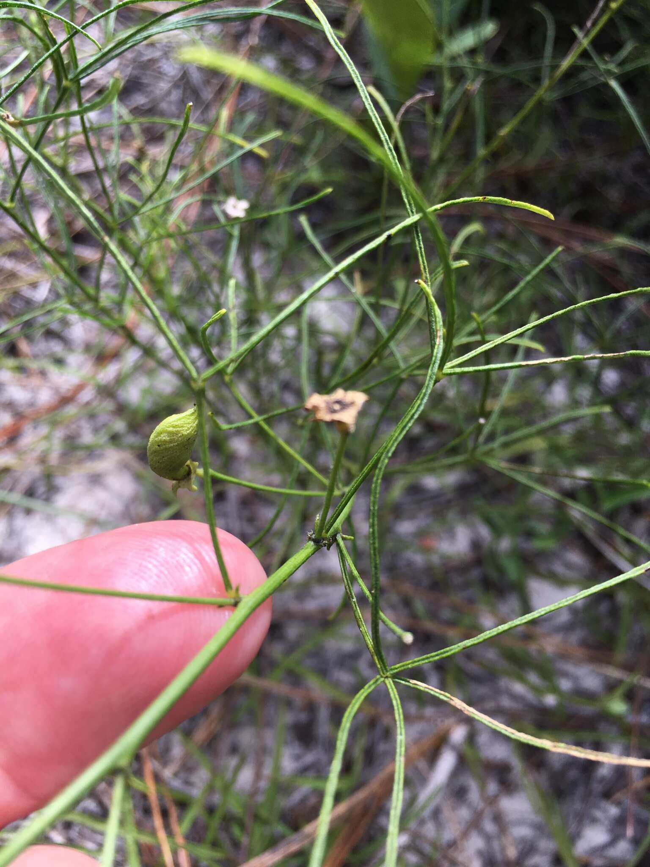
Question: How long is the green stem located at (208,485) in reality? A rough figure will do.
Answer: 15 millimetres

Question: Could you estimate how far the green pod on stem located at (174,448) is from the camera? A rough figure will do.
Answer: 62 millimetres

